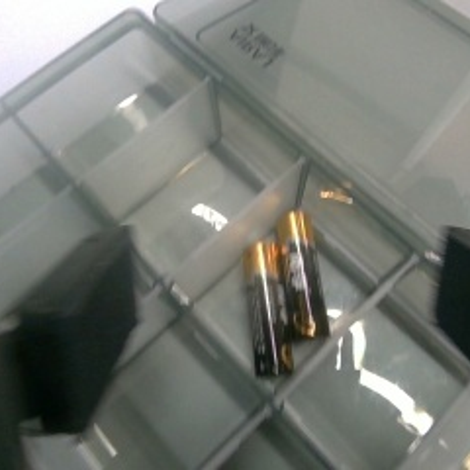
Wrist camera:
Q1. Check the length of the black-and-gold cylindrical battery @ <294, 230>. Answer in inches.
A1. around 1.9 inches

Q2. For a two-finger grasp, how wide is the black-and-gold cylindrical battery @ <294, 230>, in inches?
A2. around 0.5 inches

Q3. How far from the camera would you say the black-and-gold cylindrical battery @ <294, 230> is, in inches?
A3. around 6.4 inches

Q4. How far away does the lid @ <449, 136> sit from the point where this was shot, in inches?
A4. around 7.4 inches

